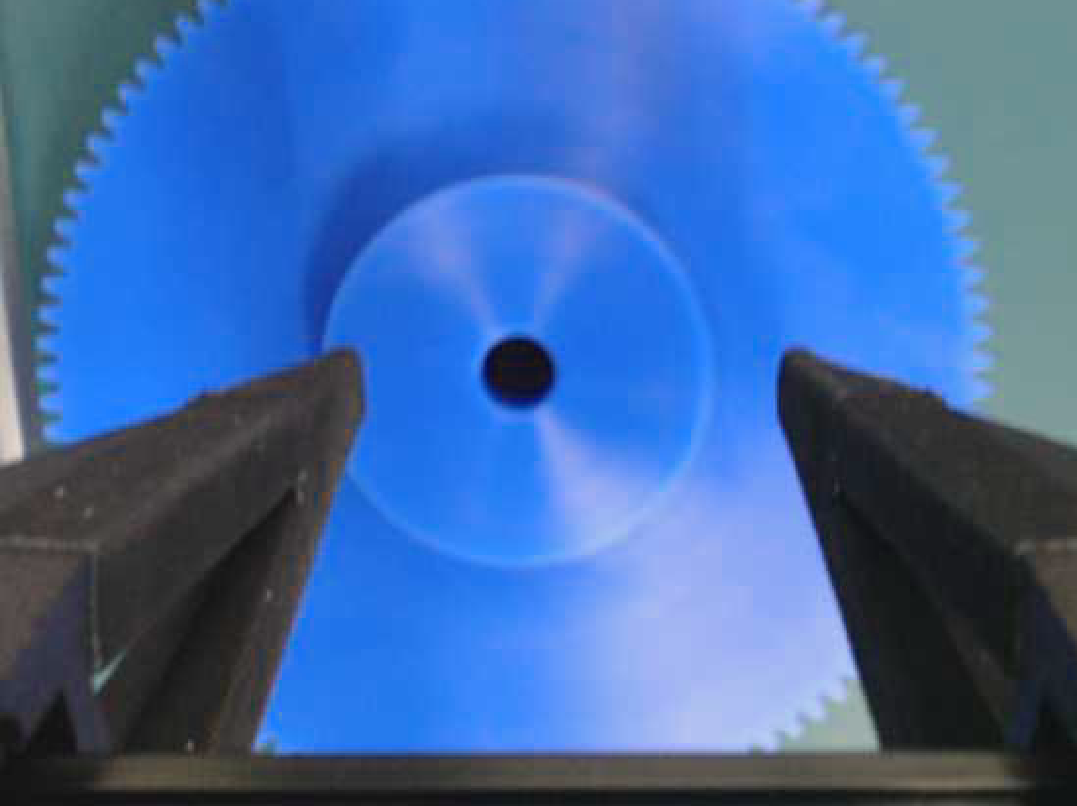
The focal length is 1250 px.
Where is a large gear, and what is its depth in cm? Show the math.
Location: (514, 355)
Endpoints: (44, 318), (975, 318)
Span in the image = 975 - 44 = 931 px
Physical span ~ 13.9 cm
Depth = focal length * physical span / span in the image = 1250 * 13.9 / 931 = 18.7 cm
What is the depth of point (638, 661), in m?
0.187
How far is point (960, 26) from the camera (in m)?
0.204
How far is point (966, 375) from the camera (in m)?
0.188
